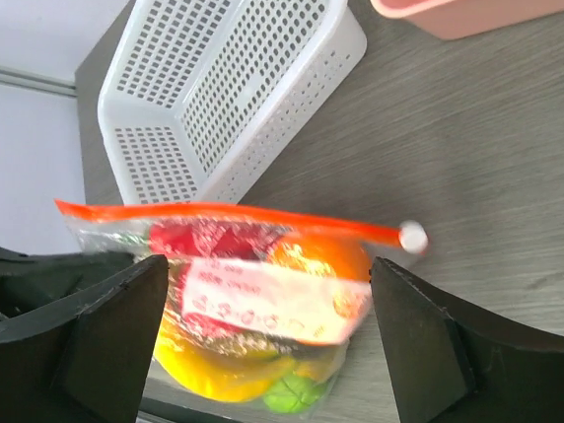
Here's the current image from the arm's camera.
If I drew a straight line from the surface at (10, 361) to the surface at (113, 64), how long would it be? Reply in plain English.
=> Somewhere around 508 mm.
How far from the camera would you say the surface at (473, 40) is? Reply in plain English.
=> I'd say 297 mm.
does the surface at (467, 123) exceed 200 mm in distance from the camera
=> yes
